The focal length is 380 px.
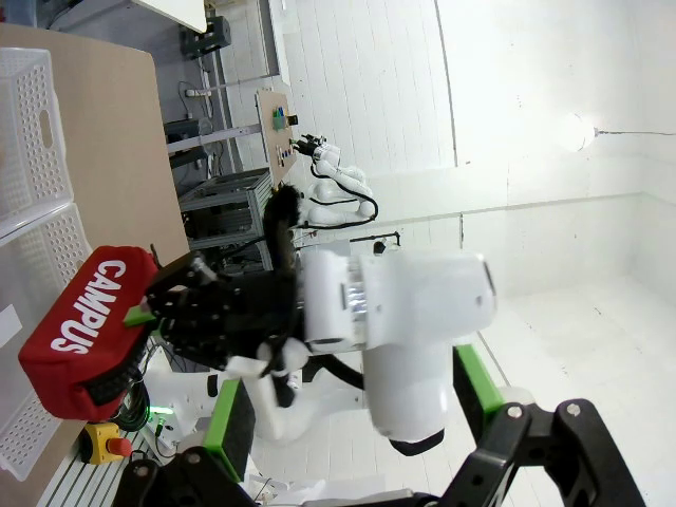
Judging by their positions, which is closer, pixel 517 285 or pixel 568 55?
pixel 568 55

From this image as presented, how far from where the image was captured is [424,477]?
264.7 centimetres

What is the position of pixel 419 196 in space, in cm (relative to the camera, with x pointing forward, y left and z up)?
(439.5, -95.2, 73.2)

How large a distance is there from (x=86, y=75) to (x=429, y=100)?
398.6 cm

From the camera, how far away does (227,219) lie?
2.678m

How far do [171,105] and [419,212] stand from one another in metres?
2.978

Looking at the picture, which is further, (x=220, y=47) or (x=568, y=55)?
(x=568, y=55)

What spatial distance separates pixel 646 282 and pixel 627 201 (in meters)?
1.247

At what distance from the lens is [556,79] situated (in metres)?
3.695

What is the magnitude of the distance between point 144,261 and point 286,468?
3.112m

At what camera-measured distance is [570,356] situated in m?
3.551

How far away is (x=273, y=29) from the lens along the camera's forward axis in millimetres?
2956

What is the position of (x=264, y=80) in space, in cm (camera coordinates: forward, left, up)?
(389.5, 82.1, 198.1)

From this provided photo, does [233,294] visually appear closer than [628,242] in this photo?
Yes

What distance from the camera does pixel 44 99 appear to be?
1.182 feet

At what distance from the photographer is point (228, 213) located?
2.667 m

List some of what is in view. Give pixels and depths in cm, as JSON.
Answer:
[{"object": "pouch", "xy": [74, 329], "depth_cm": 28.6}]

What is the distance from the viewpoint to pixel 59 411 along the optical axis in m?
0.250
